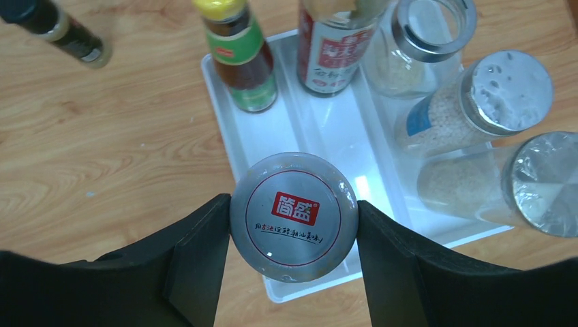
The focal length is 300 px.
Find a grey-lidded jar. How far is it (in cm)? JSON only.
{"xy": [294, 204], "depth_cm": 13.5}
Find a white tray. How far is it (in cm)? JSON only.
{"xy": [336, 127], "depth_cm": 34.5}
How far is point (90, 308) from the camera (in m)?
0.051
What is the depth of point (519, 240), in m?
0.339
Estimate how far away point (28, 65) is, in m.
0.351
